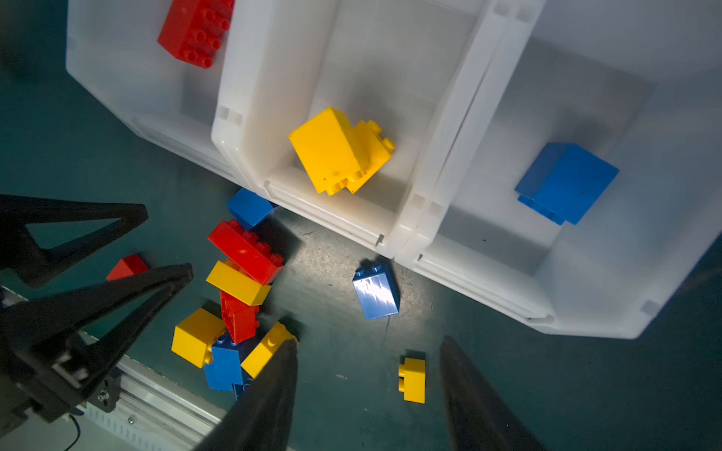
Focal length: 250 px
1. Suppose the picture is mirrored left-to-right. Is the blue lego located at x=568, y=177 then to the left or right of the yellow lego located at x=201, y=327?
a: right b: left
b
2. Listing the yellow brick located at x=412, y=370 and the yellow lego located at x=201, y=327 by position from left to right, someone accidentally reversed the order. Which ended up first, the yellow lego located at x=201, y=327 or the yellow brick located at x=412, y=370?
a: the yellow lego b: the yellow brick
b
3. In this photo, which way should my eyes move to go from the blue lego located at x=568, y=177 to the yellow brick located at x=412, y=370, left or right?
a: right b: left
b
